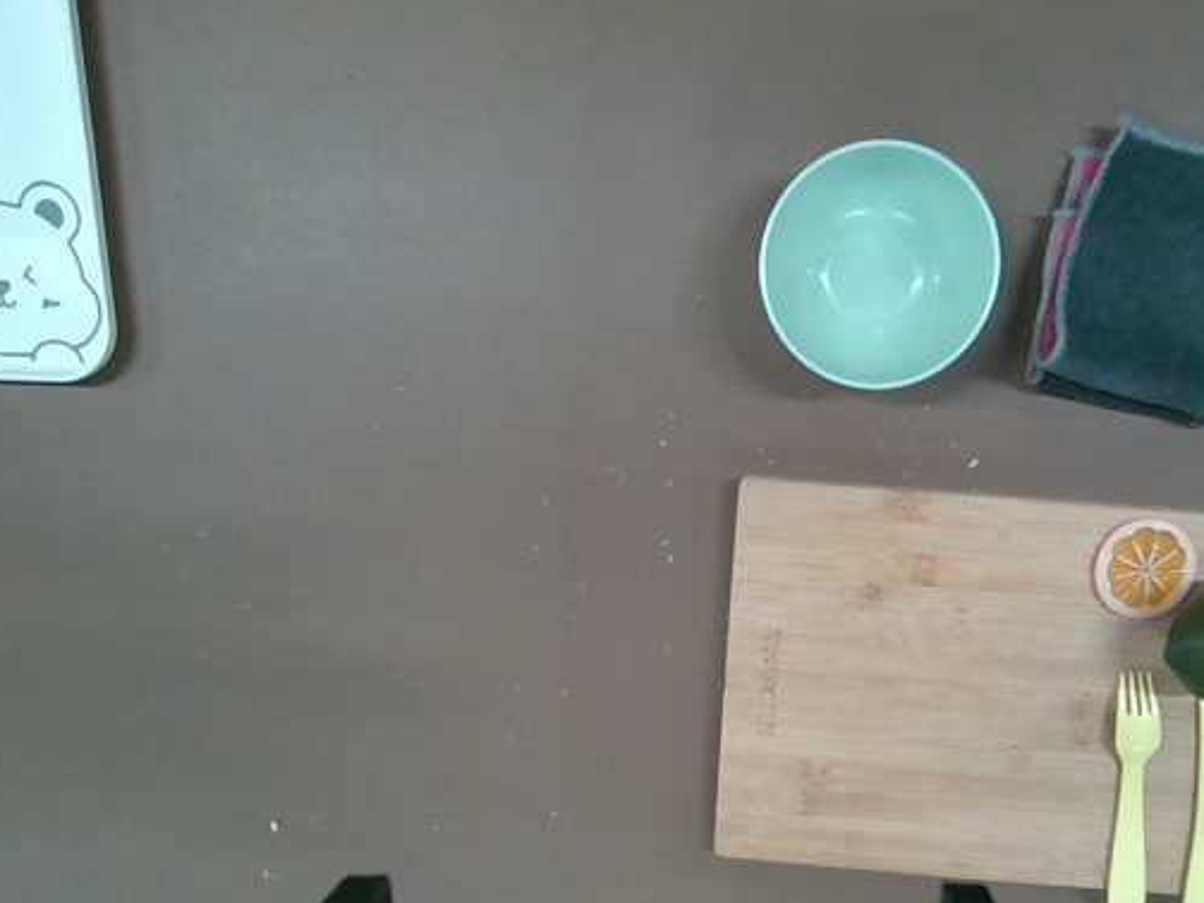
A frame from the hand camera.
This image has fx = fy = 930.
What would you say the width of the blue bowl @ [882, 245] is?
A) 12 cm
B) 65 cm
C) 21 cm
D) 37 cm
A
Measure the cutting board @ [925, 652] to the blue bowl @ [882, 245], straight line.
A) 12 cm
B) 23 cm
B
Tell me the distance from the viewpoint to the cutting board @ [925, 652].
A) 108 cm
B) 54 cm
B
